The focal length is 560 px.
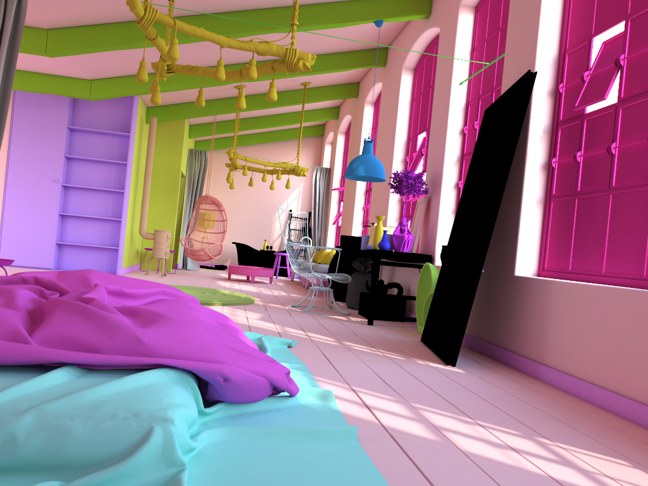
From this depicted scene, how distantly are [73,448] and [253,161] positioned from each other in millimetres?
8801

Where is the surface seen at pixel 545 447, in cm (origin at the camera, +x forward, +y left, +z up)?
(242, -96, -85)

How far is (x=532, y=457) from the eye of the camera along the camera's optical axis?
7.43 ft

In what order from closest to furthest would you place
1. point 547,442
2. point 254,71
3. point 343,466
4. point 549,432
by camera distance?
point 343,466 → point 547,442 → point 549,432 → point 254,71

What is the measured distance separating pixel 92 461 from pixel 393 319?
4.63m

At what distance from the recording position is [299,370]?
11.3 ft

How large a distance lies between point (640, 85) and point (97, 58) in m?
6.59

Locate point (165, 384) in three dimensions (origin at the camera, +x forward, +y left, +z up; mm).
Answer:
(2048, 578, -492)

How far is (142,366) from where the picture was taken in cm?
213

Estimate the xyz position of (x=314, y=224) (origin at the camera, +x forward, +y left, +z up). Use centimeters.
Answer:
(1338, 23, 58)

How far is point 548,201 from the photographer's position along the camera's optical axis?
14.4 feet

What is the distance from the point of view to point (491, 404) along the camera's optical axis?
3073 millimetres

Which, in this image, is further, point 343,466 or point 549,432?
point 549,432

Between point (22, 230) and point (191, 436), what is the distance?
8.17 metres

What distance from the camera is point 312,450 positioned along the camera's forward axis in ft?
6.90

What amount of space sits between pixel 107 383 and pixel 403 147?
22.7 ft

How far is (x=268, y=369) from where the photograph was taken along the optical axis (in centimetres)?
245

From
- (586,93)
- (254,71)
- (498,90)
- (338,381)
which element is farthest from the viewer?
(498,90)

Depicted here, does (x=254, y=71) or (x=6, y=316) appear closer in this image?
(x=6, y=316)

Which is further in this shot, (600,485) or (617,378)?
(617,378)

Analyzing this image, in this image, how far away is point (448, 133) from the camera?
617cm

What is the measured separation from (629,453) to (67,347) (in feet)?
7.78

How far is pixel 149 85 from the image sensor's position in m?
8.48
